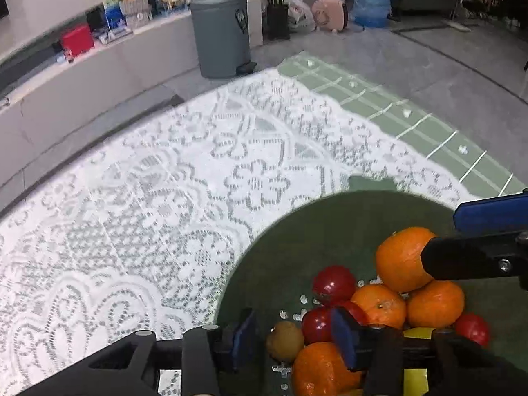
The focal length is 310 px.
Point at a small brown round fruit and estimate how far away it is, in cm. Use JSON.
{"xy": [285, 340], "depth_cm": 19.5}
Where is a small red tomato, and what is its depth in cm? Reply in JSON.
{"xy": [469, 325], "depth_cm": 17.8}
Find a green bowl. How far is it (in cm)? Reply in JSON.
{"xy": [342, 229], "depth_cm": 21.1}
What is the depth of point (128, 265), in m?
0.257
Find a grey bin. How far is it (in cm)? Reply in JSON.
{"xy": [220, 17], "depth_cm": 99.4}
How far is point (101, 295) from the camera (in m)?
0.239
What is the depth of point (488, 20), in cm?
271.9
